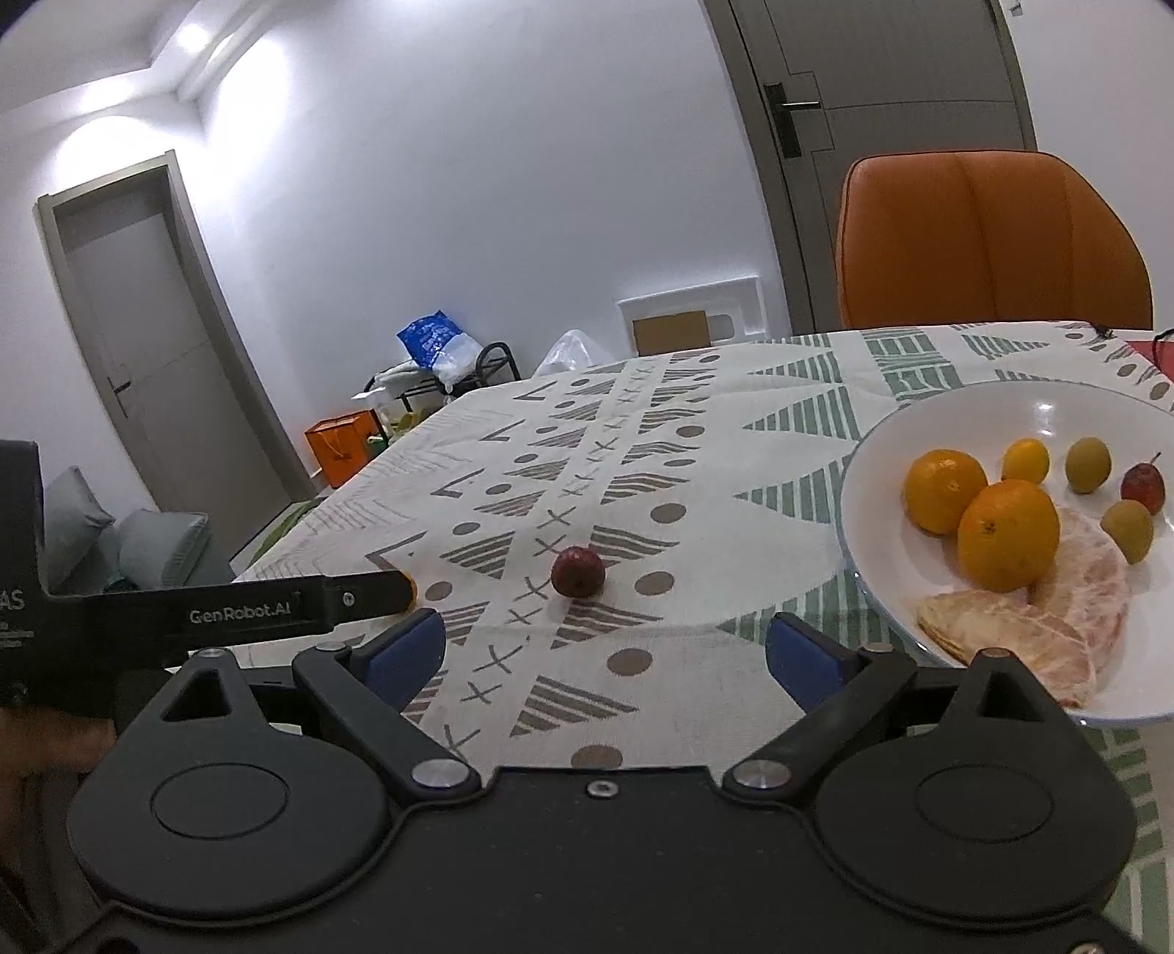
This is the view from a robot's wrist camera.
which way does the red fruit @ (577, 574) need to move to get to the white bowl @ (902, 564)? left or right?
=> Right.
Robot gripper fingers open to 4cm: is the red fruit @ (577, 574) too wide to fit between them? Return a boolean.
=> False
